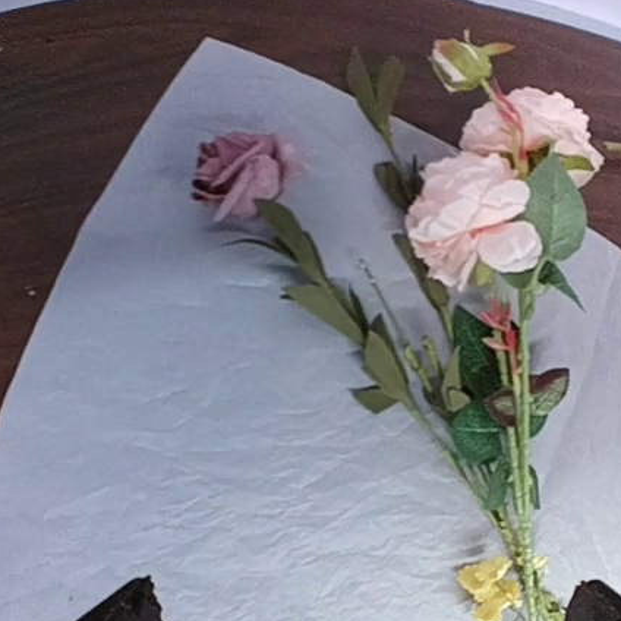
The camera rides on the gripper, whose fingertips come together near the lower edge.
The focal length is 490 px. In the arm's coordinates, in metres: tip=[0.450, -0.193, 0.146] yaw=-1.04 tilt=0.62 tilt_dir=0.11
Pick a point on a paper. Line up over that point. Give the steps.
Paper: pixel (183, 441)
Going straight down, the gripper lands at: (285, 510)
Offset right in the picture ≈ -0.048 m
Offset up in the picture ≈ 0.031 m
Picture right, in the arm's axes = (cos(yaw), sin(yaw)) = (cos(-1.04), sin(-1.04)) = (0.506, -0.862)
Picture up, in the arm's axes = (-sin(yaw), cos(yaw)) = (0.862, 0.506)
Move = offset right × picture right + offset up × picture up = -0.048 × (0.506, -0.862) + 0.031 × (0.862, 0.506) = (0.002, 0.057) m
Goal = tip + move = (0.450, -0.193) + (0.002, 0.057) = (0.452, -0.136) m
Length of the move = √(0.002² + 0.057²) = 0.057 m
Lined up to begin with (within 0.02 m)? 0.057 ≥ 0.02, so no
